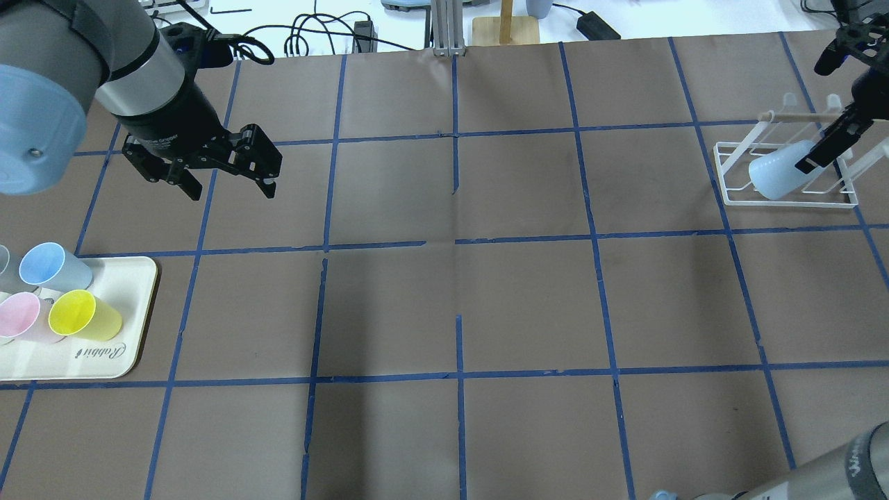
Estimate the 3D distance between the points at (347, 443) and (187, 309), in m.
0.38
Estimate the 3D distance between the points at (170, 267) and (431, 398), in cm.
54.2
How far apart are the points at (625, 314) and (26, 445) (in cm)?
99.1
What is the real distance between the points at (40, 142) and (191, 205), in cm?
72.4
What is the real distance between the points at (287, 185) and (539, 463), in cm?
67.5
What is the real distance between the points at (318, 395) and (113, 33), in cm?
58.9
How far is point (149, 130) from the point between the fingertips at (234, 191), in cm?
15.9
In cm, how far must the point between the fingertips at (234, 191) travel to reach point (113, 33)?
25.0
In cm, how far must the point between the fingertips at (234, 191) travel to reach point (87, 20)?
27.8
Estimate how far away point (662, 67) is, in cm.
102.6
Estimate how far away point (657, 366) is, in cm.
77.4
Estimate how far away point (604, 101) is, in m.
0.99
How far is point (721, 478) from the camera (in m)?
0.71
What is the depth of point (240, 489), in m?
0.73
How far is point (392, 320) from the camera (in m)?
0.83
